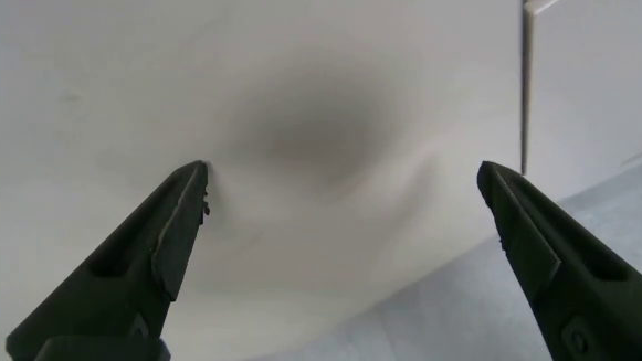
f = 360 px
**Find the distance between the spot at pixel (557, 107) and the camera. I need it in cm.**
23.7

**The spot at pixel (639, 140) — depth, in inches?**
13.9

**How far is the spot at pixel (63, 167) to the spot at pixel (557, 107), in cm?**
27.6

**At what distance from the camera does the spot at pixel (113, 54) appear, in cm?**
11.4

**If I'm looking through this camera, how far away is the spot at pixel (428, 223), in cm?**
34.7

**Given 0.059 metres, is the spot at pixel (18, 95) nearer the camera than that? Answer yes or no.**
no

